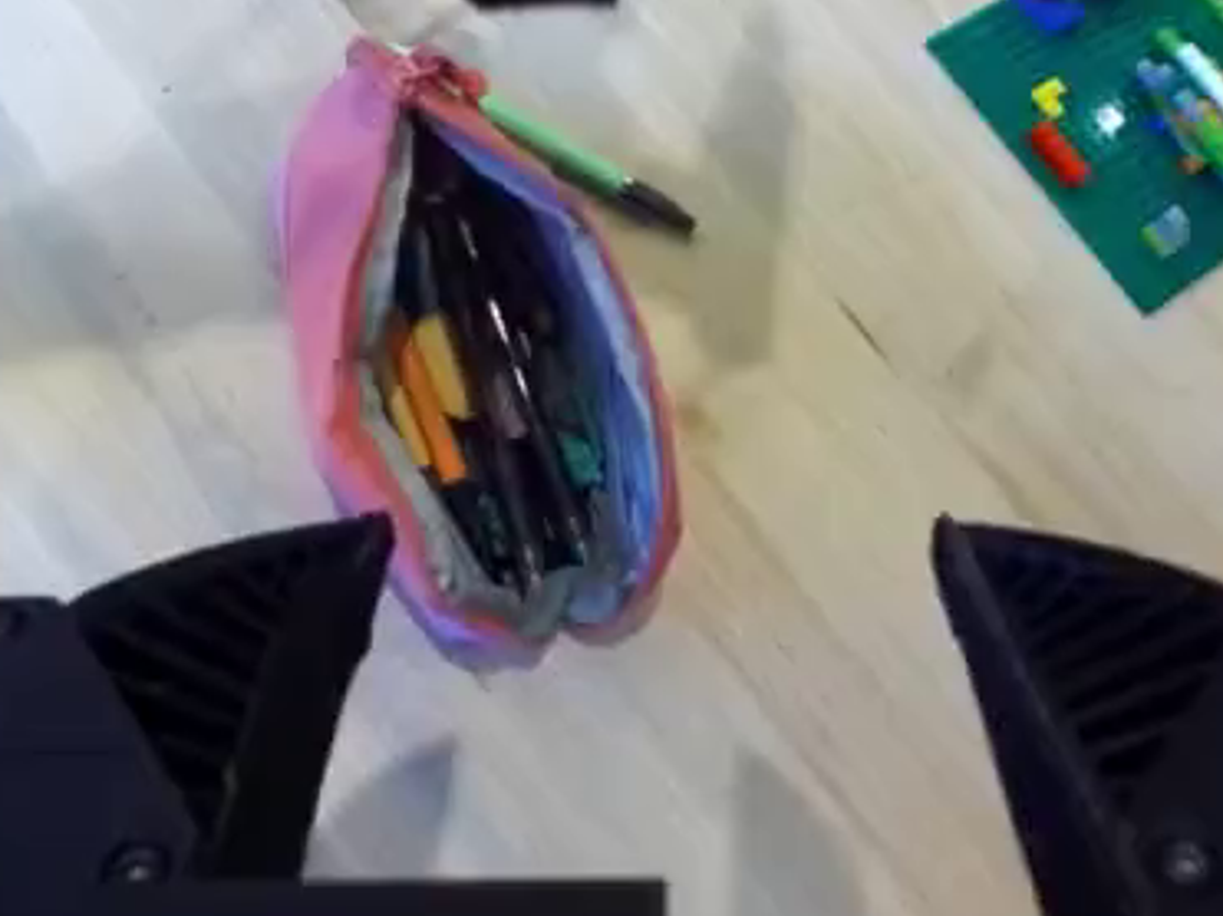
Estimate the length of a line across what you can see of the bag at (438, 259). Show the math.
True size ≈ 21.0 cm
Endpoints: (368, 41), (557, 631)
Apparent size = √((557 - 368)² + (631 - 41)²) = 620 px
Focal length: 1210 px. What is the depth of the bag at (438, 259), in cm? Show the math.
Distance = focal length · true size / apparent size = 1210 · 21.0 / 620 = 41.0 cm
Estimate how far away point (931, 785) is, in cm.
44.8
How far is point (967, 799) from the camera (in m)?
0.45
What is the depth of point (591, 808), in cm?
42.4
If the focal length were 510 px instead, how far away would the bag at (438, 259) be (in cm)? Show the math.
Distance = focal length · true size / apparent size = 510 · 21.0 / 620 = 17.3 cm
